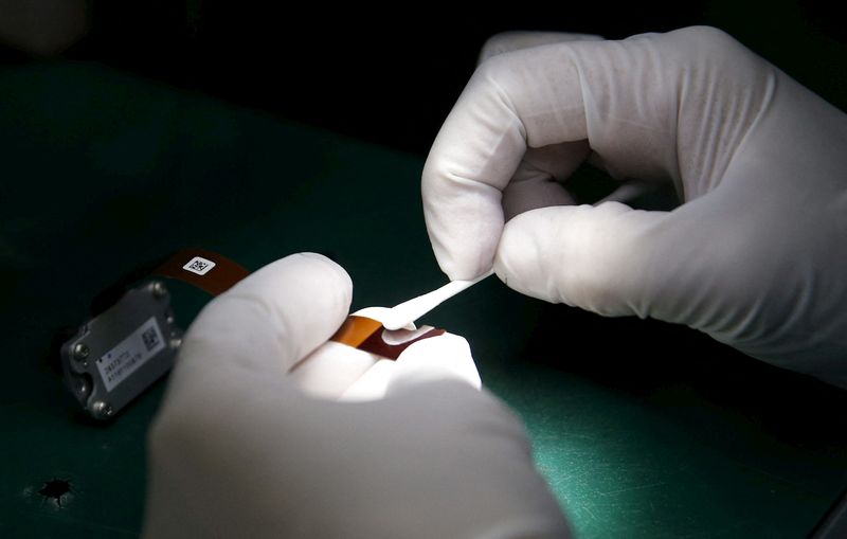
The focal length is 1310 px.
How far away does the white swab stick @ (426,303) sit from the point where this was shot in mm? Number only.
321
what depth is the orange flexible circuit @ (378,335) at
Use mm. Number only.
310
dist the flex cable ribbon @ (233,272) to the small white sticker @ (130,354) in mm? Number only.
33
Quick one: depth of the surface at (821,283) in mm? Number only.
303
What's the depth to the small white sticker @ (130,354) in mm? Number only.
325
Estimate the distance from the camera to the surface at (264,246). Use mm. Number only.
363
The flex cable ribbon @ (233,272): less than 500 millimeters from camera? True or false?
True.
